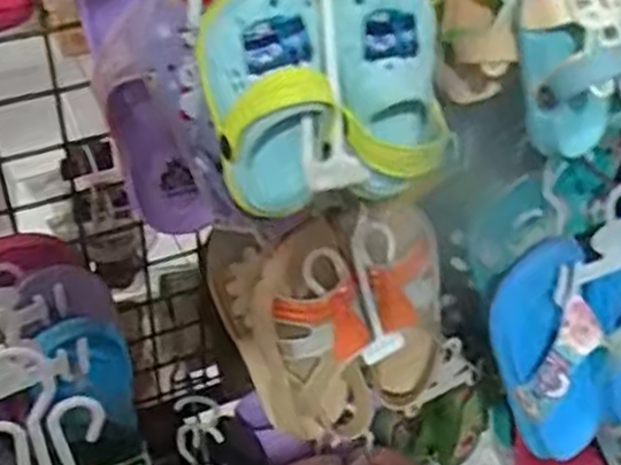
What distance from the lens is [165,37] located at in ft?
1.446

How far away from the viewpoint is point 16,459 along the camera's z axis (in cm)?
54.1

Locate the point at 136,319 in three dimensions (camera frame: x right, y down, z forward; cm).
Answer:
(-16.3, 8.2, 78.1)

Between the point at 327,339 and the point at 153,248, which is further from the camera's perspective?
the point at 153,248

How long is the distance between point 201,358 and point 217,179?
41.3 centimetres

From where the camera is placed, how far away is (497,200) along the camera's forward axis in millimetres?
690

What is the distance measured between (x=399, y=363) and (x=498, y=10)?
0.317 metres

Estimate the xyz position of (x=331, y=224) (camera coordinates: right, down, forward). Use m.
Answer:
(0.016, -0.006, 0.637)

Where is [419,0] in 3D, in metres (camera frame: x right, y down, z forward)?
(0.056, -0.119, 0.428)

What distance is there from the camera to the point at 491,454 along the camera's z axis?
1.166m

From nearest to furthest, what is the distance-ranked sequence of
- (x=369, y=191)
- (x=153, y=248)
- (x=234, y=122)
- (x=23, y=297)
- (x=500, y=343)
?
(x=234, y=122) → (x=369, y=191) → (x=23, y=297) → (x=500, y=343) → (x=153, y=248)

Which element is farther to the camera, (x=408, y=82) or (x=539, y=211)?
(x=539, y=211)

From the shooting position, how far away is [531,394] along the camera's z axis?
0.660 meters

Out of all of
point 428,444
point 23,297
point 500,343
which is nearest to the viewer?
point 23,297

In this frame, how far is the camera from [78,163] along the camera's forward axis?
0.744 meters

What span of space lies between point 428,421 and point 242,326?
0.341 metres

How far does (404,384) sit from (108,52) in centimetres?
40.1

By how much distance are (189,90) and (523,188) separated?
0.318 metres

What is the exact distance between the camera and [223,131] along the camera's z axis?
410 mm

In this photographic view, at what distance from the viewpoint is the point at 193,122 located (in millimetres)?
457

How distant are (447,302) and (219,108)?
0.462 metres

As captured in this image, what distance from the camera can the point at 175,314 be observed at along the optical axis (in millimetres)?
796
